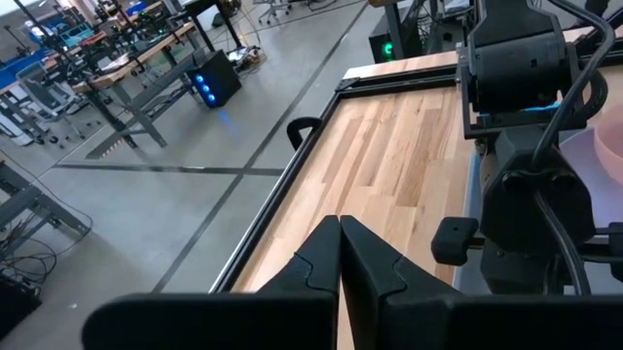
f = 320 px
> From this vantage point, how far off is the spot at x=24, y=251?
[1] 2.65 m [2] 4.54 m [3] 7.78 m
[1]
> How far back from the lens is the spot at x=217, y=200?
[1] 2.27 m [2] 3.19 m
[1]
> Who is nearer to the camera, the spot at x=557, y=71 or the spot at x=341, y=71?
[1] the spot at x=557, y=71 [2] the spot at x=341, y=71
[1]
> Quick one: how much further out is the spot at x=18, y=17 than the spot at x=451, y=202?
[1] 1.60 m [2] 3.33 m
[2]
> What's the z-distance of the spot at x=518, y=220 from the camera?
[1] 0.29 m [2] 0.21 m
[2]
